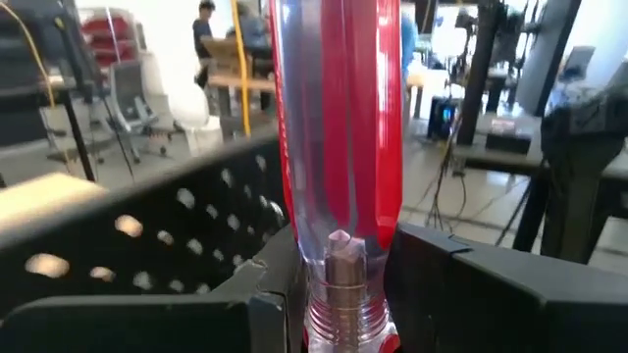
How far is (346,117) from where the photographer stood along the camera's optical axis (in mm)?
69

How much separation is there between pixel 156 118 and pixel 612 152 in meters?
3.704

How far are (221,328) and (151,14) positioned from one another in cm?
410.1

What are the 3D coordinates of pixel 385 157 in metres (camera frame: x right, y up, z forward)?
(0.016, 0.005, 0.073)

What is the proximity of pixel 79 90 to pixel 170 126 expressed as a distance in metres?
1.330

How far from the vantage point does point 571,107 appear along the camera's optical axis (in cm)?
38.1

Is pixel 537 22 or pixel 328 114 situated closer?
pixel 328 114

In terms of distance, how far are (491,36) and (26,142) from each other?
3711mm

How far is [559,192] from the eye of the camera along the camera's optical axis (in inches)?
16.56

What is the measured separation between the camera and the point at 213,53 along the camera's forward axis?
2.504 meters

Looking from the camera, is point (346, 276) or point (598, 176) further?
point (598, 176)

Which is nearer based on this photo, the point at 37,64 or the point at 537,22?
the point at 537,22

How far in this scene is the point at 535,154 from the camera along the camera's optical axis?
92.1cm

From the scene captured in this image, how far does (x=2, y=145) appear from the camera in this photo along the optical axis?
9.012 ft

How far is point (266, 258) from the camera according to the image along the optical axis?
2.93 inches

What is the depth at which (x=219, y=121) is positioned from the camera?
8.469 feet

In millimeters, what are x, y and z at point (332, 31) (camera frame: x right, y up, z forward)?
(3, 30, 65)

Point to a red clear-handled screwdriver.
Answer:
(339,118)
